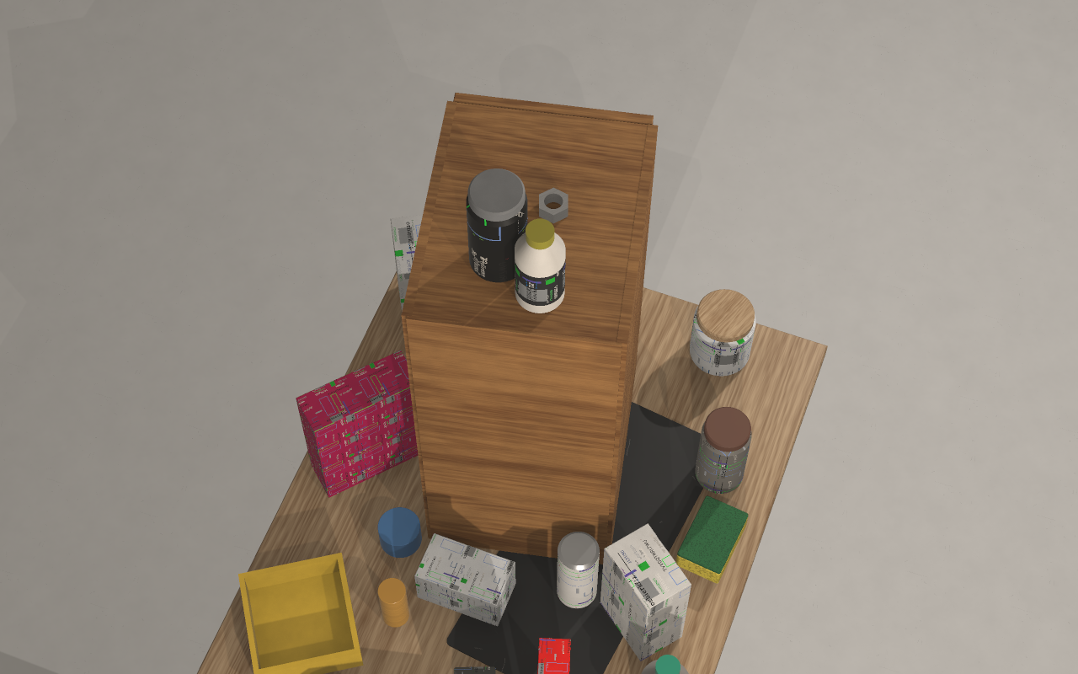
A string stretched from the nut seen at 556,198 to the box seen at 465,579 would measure 0.58 m.
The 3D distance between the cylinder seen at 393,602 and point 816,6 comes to 2.11 m.
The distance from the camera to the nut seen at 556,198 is 2.08 m.
